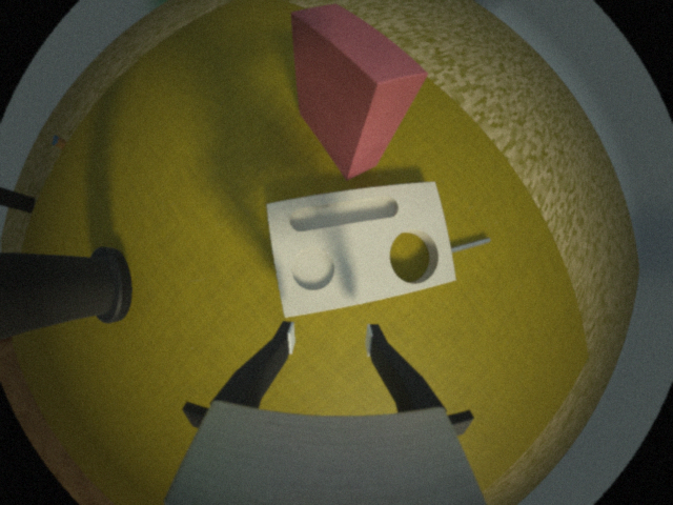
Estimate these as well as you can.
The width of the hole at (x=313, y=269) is 0.034 metres.
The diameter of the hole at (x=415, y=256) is 0.047 metres.
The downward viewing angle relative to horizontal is 84°.
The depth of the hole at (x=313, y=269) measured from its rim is 0.005 metres.
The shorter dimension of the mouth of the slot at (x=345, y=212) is 0.019 metres.
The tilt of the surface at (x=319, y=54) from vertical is 0°.
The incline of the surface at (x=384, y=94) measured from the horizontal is 90°.
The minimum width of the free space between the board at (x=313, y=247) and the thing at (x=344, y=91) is 0.015 metres.
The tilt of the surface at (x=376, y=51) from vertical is 90°.
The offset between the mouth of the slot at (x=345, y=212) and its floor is 0.010 metres.
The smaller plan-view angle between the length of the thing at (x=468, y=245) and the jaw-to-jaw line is 14°.
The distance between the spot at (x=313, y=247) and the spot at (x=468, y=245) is 0.154 metres.
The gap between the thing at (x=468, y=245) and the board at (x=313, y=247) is 0.007 metres.
